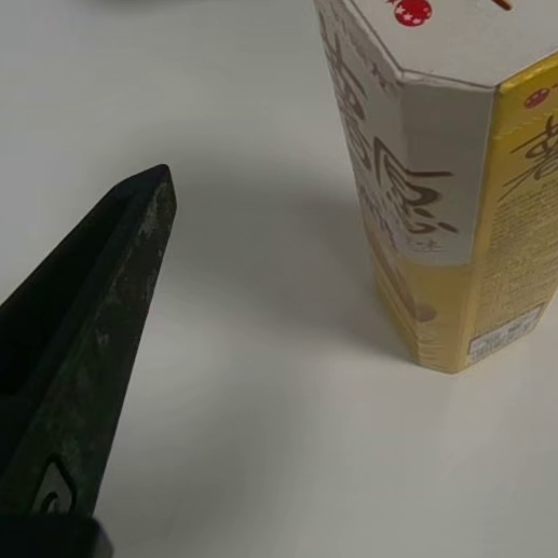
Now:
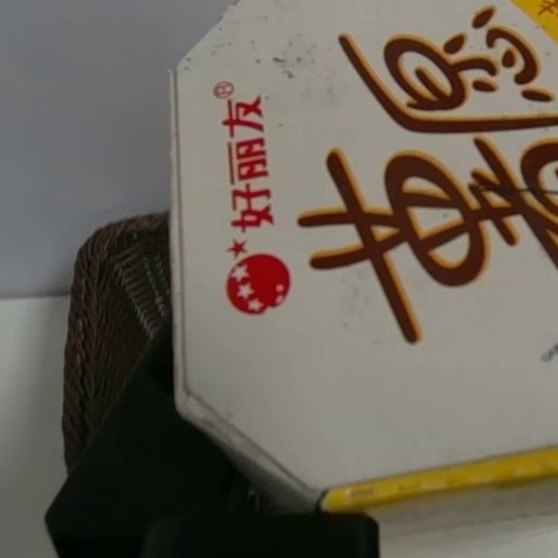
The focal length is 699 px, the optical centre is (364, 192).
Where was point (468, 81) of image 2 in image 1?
moved
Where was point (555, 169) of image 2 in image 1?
moved
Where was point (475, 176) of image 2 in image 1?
moved
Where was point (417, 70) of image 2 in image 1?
moved
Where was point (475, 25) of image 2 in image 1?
moved
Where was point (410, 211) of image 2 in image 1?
moved
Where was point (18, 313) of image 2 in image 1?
out of view
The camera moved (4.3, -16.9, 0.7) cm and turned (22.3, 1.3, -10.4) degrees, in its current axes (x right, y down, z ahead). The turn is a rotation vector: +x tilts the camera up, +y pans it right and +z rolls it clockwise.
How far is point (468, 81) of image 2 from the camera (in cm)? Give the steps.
In image 1: it moved, so can't triangulate
Depth by eye ≈ 8.7 cm
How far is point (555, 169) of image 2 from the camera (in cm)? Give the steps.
In image 1: it moved, so can't triangulate
Depth by eye ≈ 7.9 cm
